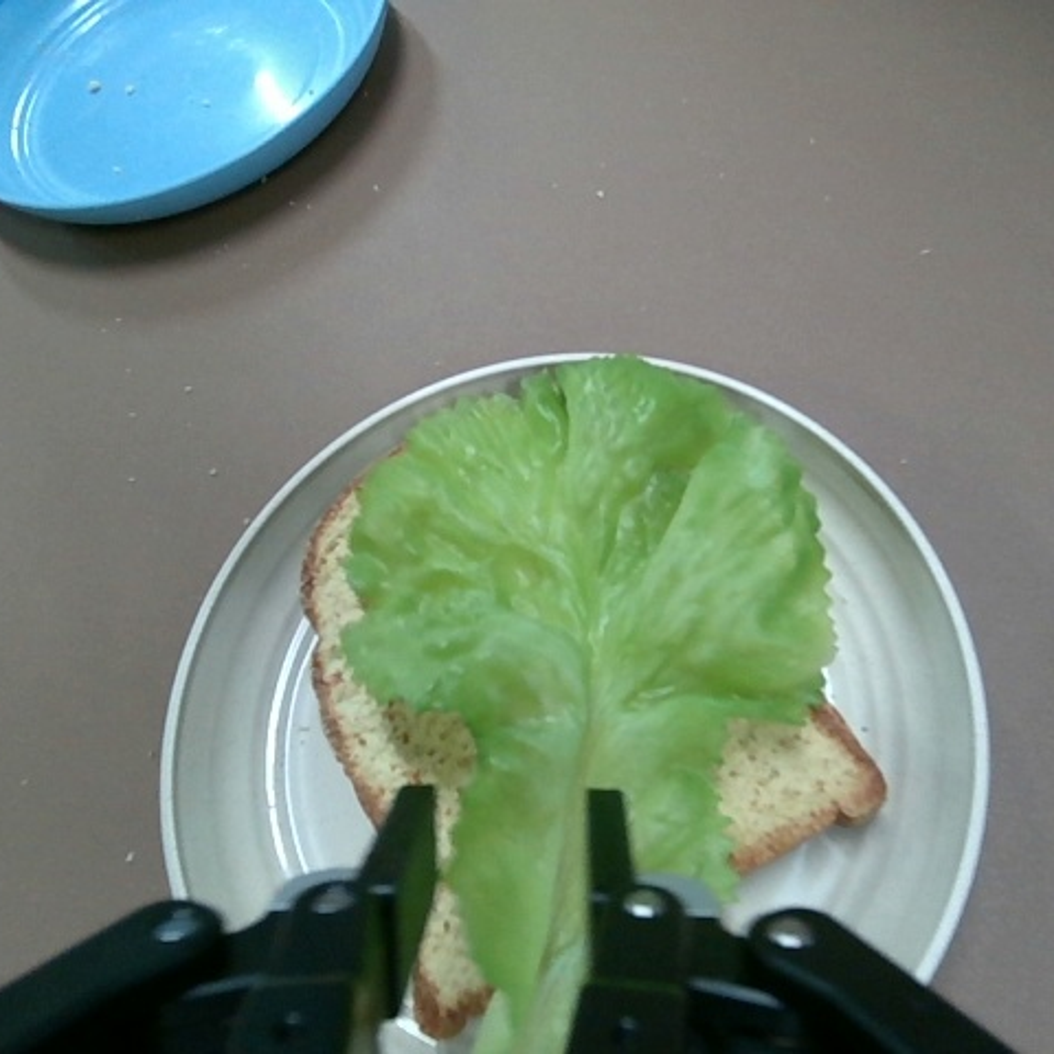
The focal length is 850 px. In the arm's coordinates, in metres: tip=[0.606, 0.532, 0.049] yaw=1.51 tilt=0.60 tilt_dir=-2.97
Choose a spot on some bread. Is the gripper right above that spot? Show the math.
Bread: at (791, 780)
Spot straight below the gripper: (526, 846)
Gap right in the image ≈ 0.057 m
Gap up in the image ≈ 0.015 m
Image right, in the arm's axes = (cos(yaw), sin(yaw)) = (cos(1.51), sin(1.51)) = (0.061, 0.998)
Image up, in the arm's axes = (-sin(yaw), cos(yaw)) = (-0.998, 0.061)
Move = gap right × image right + gap up × image up = 0.057 × (0.061, 0.998) + 0.015 × (-0.998, 0.061) = (-0.011, 0.058) m
Goal = tip + move = (0.606, 0.532) + (-0.011, 0.058) = (0.595, 0.590) m
Length of the move = √((-0.011)² + 0.058²) = 0.059 m
Lined up (within 0.02 m)? 0.059 ≥ 0.02, so no
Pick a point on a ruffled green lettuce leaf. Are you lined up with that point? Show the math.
Ruffled green lettuce leaf: at (591, 576)
Spot straight below the gripper: (526, 846)
Gap right in the image ≈ 0.014 m
Gap up in the image ≈ 0.061 m
Image right, in the arm's axes = (cos(yaw), sin(yaw)) = (cos(1.51), sin(1.51)) = (0.061, 0.998)
Image up, in the arm's axes = (-sin(yaw), cos(yaw)) = (-0.998, 0.061)
Move = gap right × image right + gap up × image up = 0.014 × (0.061, 0.998) + 0.061 × (-0.998, 0.061) = (-0.060, 0.018) m
Goal = tip + move = (0.606, 0.532) + (-0.060, 0.018) = (0.546, 0.550) m
Length of the move = √((-0.060)² + 0.018²) = 0.063 m
Lined up (within 0.02 m)? 0.063 ≥ 0.02, so no
